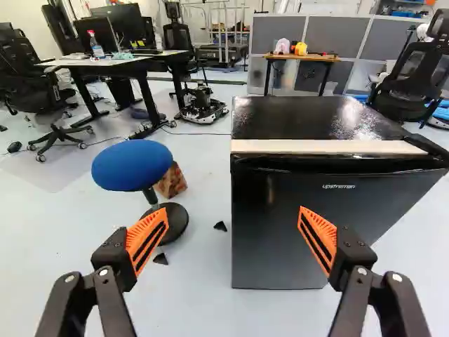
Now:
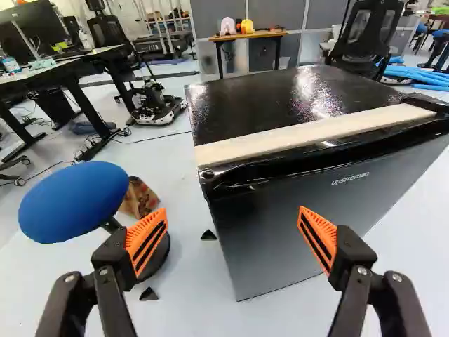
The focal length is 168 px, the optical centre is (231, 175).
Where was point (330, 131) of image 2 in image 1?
[336, 148]
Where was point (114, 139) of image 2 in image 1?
[161, 128]
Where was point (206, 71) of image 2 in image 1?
[253, 83]
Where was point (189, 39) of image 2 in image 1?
[244, 52]
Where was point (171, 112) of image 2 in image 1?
[213, 114]
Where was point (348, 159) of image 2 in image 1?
[342, 170]
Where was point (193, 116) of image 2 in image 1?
[233, 119]
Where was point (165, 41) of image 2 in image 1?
[222, 51]
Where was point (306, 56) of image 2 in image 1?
[355, 84]
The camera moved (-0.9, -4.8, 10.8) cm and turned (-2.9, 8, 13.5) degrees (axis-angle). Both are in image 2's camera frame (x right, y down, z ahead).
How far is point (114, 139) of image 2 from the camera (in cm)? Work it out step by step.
Same point in image 1: (161, 128)
Lens distortion: small
Without the rotation = (161, 128) rotated by (2.9, -8, -13.5) degrees = (119, 137)
Parallax in x = 119 - 114 = 5 px, too small to triangulate
Depth by eye ≈ 184.6 cm
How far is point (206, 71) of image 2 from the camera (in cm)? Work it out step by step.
Same point in image 1: (253, 83)
Lens distortion: small
Without the rotation = (253, 83) rotated by (2.9, -8, -13.5) degrees = (206, 72)
Parallax in y = 72 - 71 = 1 px, too small to triangulate
Depth by eye ≈ 300.9 cm
